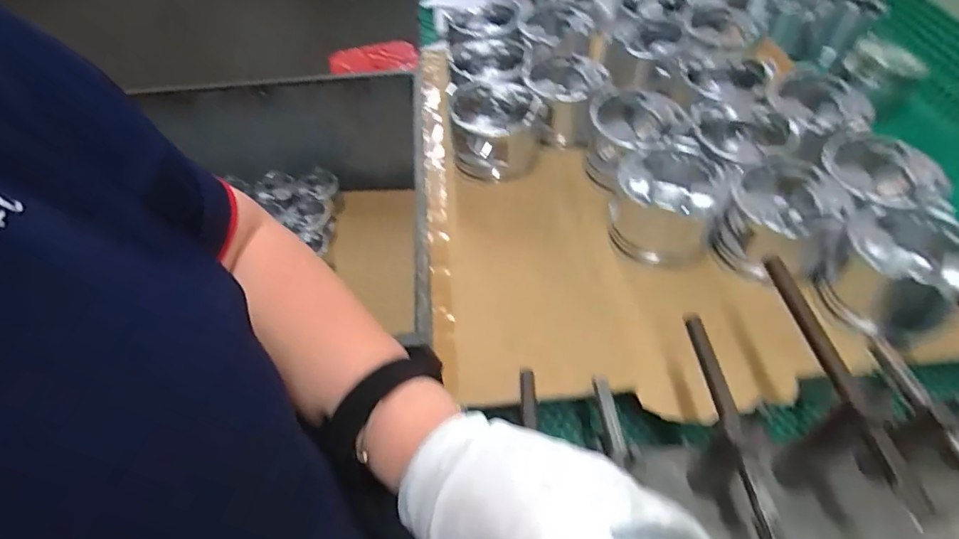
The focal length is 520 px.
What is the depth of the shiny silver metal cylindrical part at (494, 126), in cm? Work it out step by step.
Endpoints: (494, 84), (494, 181)
Actual size ≈ 11.5 cm
Size in the image = 181 - 84 = 97 px
Distance = focal length * actual size / size in the image = 520 * 11.5 / 97 = 61.6 cm
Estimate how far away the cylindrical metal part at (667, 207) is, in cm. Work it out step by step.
Endpoints: (609, 201), (724, 201)
Actual size ≈ 11.6 cm
Size in the image = 724 - 609 = 115 px
Distance = focal length * actual size / size in the image = 520 * 11.6 / 115 = 52.5 cm
